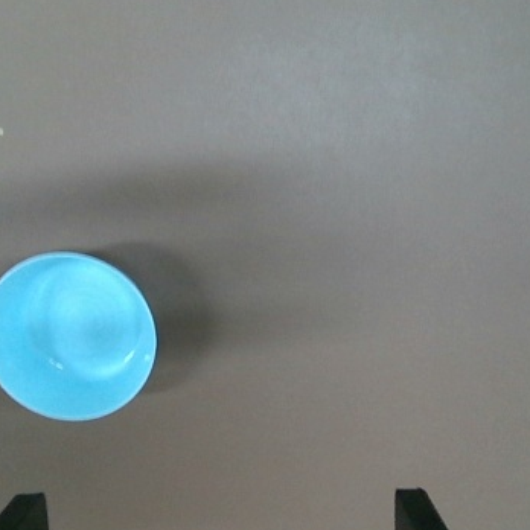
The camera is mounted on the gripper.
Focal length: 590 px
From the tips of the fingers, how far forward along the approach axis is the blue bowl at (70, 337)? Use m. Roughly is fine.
0.29

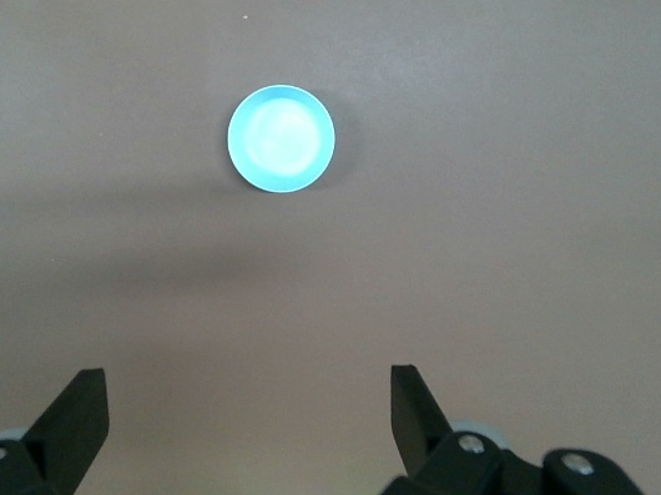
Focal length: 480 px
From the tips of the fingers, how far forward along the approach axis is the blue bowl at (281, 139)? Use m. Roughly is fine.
0.42

